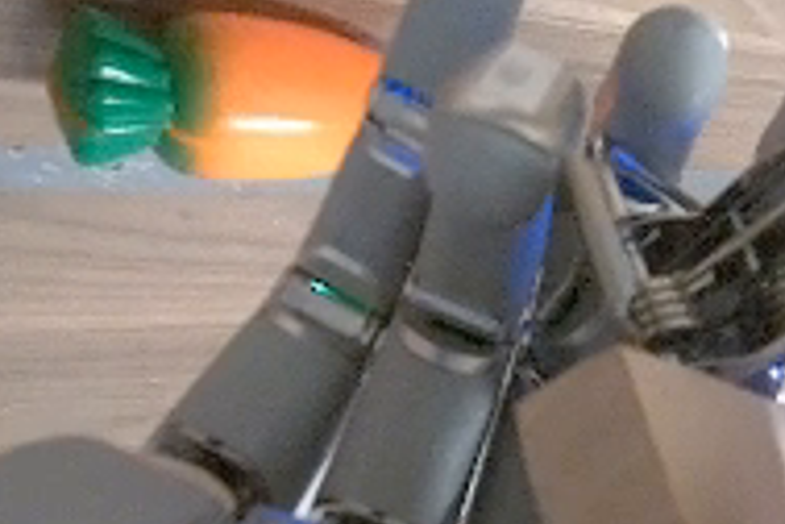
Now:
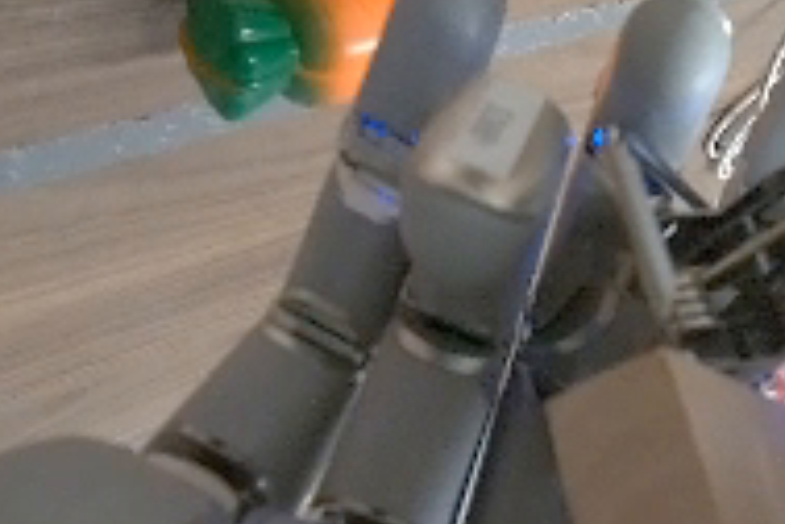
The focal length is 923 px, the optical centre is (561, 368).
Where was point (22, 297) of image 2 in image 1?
out of view
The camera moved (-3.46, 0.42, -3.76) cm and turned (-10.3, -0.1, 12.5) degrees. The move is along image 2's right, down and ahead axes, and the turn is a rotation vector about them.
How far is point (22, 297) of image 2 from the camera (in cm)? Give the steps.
Same point in image 1: out of view, so can't triangulate
Estimated depth ≈ 32.1 cm
